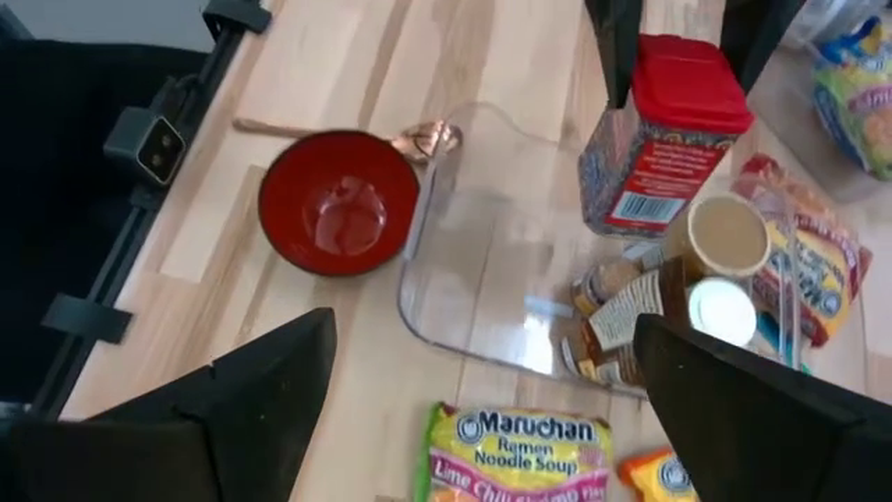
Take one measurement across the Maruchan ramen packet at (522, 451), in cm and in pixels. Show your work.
Actual span ≈ 13.2 cm
Edges: (420, 451), (611, 451)
Span in the image = 611 - 420 = 191 px
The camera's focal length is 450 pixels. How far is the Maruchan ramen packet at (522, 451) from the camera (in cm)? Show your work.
Distance = focal length × actual span / span in the image = 450 × 13.2 / 191 = 31.1 cm
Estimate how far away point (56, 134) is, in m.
0.612
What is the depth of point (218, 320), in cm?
35.3
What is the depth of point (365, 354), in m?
0.357
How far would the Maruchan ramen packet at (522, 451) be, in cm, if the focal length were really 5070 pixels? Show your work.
Distance = focal length × actual span / span in the image = 5070 × 13.2 / 191 = 350.4 cm
